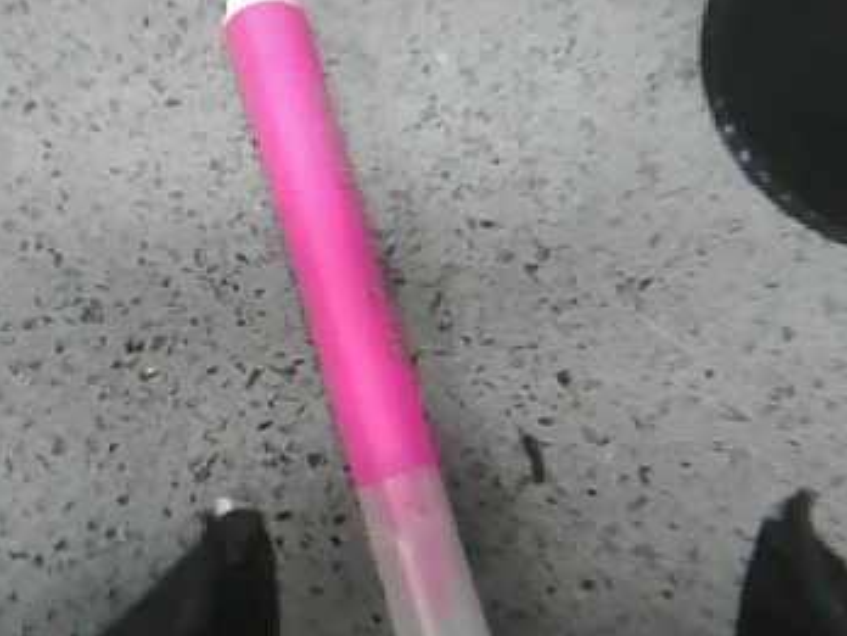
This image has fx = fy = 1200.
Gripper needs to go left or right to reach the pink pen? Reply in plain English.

left

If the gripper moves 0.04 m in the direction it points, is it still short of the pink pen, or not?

Yes

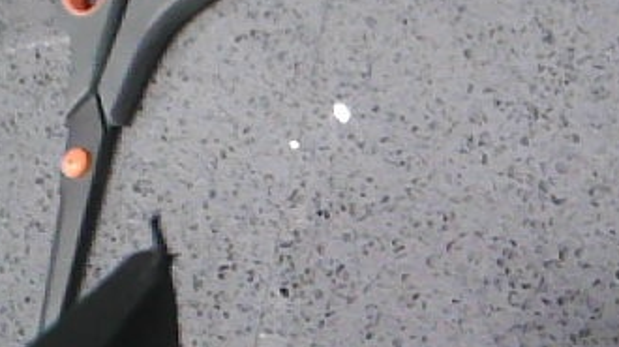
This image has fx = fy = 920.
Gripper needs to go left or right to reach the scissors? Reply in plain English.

left

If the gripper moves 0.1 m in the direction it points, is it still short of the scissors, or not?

Yes

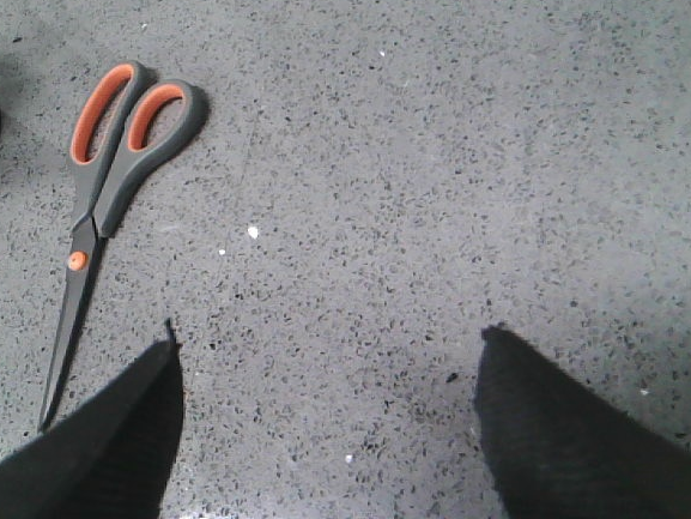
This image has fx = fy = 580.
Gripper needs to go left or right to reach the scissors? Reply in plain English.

left

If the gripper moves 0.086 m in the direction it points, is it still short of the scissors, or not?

Yes

